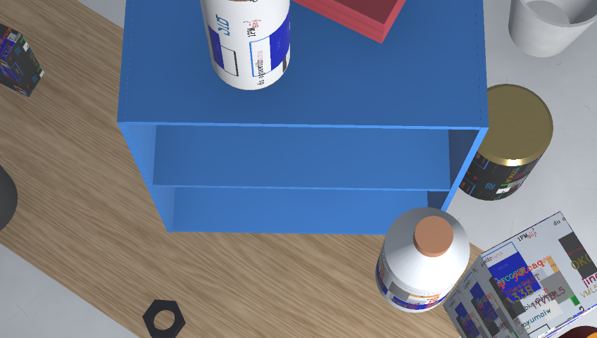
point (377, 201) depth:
37.2 inches
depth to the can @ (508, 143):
33.6 inches
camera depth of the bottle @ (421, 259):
31.8 inches
